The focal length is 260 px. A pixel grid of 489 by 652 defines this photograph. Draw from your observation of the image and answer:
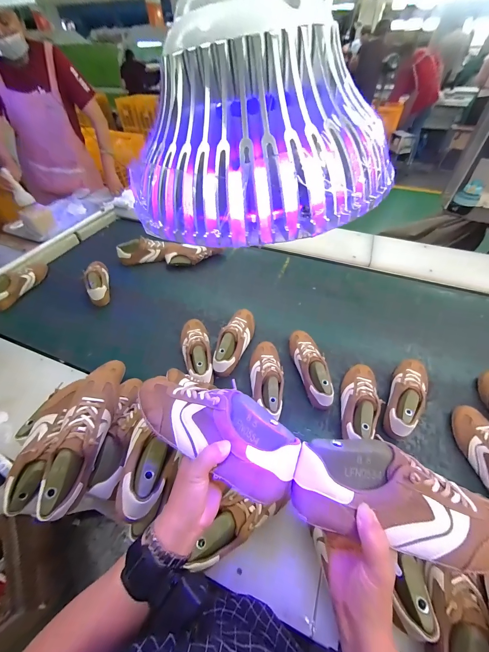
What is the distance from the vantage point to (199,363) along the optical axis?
28.41 inches

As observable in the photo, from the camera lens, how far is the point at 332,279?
43.72 inches

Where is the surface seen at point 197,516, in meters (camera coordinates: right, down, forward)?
(-0.055, 0.220, 0.297)

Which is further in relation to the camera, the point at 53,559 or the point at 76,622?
the point at 53,559

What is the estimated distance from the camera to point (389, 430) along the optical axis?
66.4 centimetres

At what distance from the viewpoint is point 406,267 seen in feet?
3.52

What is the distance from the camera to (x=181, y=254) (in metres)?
1.13

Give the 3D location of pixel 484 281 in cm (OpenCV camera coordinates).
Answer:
(94.0, -17.6, 100.8)

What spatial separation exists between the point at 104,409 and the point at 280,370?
0.44 m

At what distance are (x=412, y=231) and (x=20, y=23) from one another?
2476mm

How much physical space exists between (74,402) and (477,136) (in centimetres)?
193.6

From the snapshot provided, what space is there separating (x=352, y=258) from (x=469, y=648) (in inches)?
43.02

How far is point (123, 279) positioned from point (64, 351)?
1.248 ft

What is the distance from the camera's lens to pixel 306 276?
110.9cm

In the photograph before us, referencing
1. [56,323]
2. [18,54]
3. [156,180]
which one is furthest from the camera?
[18,54]

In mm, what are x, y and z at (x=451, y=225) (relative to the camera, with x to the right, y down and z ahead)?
(1440, -701, 1794)

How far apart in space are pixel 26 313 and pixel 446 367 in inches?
60.09

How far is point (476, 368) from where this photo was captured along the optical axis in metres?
0.84

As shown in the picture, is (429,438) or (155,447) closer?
(155,447)

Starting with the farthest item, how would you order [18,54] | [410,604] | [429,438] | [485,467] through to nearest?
[18,54] > [429,438] > [485,467] > [410,604]

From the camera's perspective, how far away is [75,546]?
3.440 feet

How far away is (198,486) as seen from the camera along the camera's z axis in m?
0.30
